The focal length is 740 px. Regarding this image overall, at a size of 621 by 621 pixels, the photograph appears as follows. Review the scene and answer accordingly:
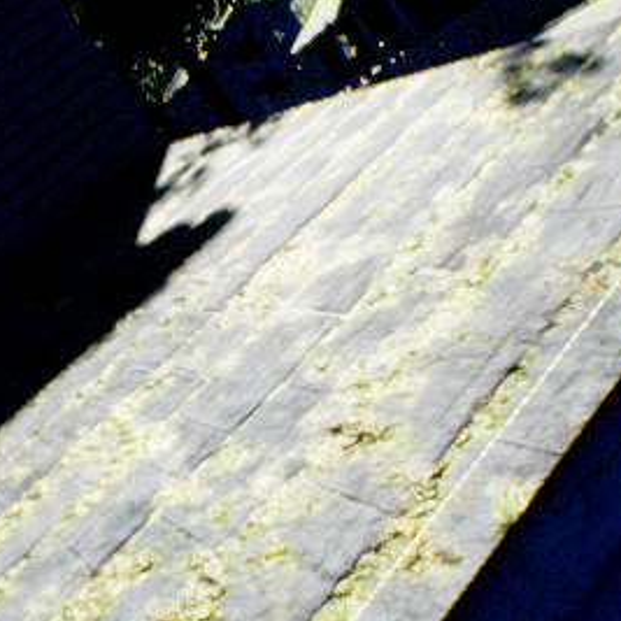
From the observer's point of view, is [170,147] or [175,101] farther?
[175,101]

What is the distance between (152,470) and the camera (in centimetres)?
234

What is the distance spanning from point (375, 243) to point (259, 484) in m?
1.20

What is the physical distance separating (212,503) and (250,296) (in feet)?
3.89

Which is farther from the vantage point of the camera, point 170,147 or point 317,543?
point 170,147

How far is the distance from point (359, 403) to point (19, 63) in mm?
5338

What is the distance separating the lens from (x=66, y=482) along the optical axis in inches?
100

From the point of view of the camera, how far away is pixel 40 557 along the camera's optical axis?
224 cm

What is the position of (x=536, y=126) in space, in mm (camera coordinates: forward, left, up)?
(3010, -832, 697)

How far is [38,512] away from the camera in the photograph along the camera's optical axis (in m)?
2.47

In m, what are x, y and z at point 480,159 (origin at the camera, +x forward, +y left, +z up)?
(3.03, -0.63, 0.58)

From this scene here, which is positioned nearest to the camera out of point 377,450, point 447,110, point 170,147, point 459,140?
point 377,450

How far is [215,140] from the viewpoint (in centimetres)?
589

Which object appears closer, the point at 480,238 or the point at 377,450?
the point at 377,450

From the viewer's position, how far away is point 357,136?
13.4ft

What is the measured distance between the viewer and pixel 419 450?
183cm

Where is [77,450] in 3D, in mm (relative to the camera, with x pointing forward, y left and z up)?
(2714, 893, -531)

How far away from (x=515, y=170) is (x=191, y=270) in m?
1.62

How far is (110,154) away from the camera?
646 centimetres

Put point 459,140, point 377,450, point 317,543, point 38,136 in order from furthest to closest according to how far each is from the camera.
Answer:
point 38,136
point 459,140
point 377,450
point 317,543

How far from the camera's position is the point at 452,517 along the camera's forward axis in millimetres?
1610

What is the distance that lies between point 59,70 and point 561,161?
4.97 metres

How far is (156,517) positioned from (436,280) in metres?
1.14
